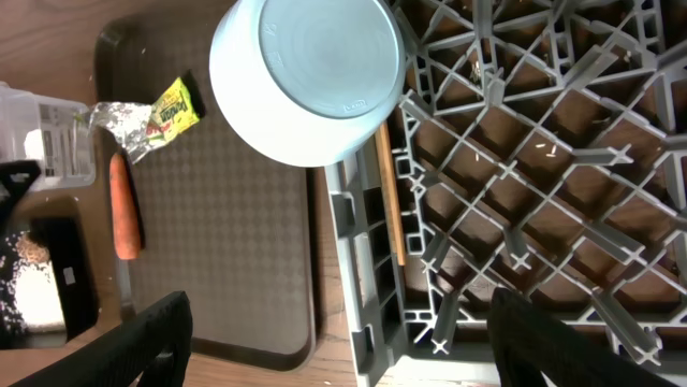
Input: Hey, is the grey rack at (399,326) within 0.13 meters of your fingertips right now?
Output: no
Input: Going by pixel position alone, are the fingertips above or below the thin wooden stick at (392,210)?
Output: below
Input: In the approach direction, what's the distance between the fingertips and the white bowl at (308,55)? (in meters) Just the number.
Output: 0.121
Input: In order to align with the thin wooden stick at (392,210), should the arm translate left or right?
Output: right
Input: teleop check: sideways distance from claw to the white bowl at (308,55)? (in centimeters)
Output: left by 1.7
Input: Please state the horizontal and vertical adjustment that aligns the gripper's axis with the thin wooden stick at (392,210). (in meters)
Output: right by 0.042, down by 0.064
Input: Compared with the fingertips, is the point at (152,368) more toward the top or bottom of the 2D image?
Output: bottom
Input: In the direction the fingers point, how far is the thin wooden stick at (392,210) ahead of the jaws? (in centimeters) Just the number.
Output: 18.8
